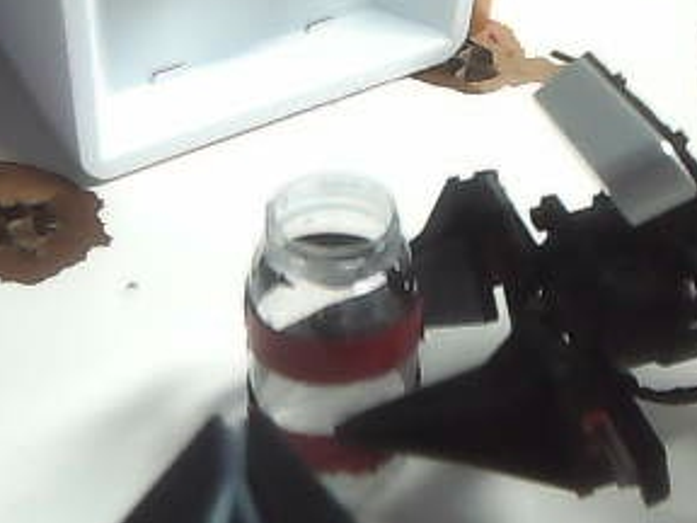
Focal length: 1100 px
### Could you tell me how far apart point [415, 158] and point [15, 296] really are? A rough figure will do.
About 0.23 m

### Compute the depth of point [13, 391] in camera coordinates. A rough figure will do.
About 0.48 m

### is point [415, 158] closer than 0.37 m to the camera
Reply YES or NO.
NO

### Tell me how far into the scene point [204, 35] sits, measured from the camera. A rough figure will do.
About 0.61 m

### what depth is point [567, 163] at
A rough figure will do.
About 0.61 m

